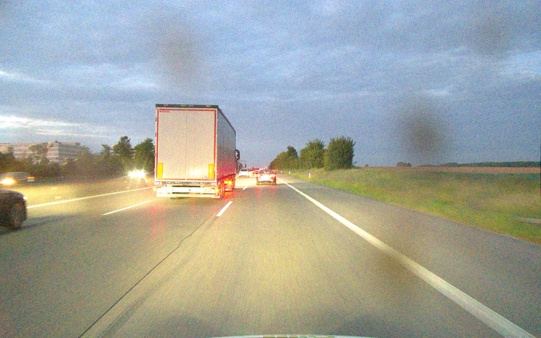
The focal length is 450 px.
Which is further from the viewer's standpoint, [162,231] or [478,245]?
[162,231]

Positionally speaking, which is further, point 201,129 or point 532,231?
point 201,129

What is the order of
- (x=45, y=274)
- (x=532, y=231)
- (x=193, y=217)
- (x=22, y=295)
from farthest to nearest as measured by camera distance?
(x=193, y=217)
(x=532, y=231)
(x=45, y=274)
(x=22, y=295)

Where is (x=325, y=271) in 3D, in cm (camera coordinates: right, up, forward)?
(75, -150, 679)

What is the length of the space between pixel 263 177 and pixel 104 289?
3499 cm

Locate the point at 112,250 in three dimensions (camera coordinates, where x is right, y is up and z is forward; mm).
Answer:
(-2998, -1482, 8363)

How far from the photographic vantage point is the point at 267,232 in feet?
35.8

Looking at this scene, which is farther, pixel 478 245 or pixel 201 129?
pixel 201 129

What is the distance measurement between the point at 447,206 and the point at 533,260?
741 centimetres

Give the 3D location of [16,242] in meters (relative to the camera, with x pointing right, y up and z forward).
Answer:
(-5.24, -1.47, 9.22)

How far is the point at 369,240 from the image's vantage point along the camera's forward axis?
9.79m

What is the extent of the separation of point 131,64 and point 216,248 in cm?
1054

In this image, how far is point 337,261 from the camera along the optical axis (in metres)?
7.57

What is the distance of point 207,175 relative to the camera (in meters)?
17.4

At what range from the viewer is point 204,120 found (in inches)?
685

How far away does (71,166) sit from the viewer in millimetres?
79668

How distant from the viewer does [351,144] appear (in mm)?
68936

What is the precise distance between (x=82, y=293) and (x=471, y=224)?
10.7m

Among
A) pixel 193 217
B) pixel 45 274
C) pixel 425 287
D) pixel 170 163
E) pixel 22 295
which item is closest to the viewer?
pixel 22 295

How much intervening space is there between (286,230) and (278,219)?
2.59 m

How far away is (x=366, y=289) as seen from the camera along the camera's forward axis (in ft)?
19.1

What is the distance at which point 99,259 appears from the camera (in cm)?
763

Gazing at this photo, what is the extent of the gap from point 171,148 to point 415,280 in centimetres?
1267
